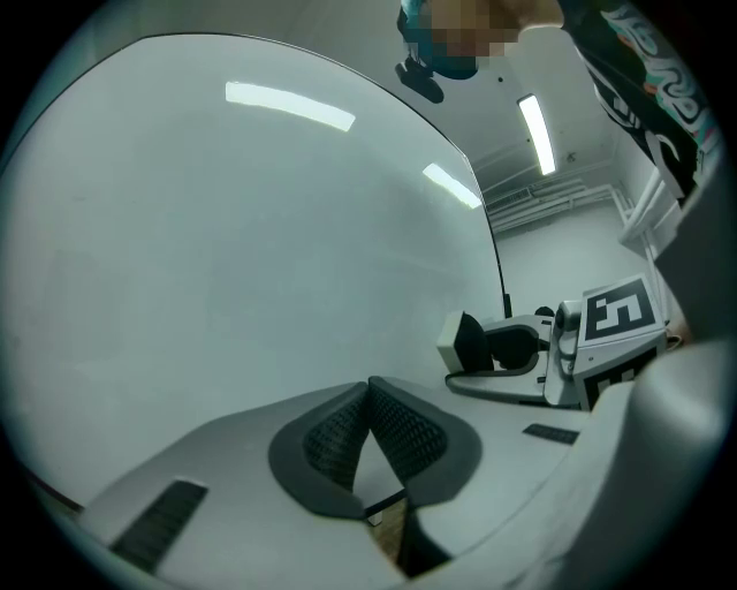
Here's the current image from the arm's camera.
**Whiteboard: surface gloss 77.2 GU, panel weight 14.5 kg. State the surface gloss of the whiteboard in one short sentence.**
The whiteboard's surface gloss is 77.2 GU.

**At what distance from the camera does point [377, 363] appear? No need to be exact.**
around 16 cm

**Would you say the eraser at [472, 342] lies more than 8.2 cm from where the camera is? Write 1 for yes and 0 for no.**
1

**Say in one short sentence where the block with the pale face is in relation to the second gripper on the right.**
It is between the jaws of the second gripper.

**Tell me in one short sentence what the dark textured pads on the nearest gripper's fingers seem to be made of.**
They seem to be made of black rubber or a similar soft plastic.

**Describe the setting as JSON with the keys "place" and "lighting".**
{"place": "indoor room with pipes along the wall", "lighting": "bright ceiling strip lights"}

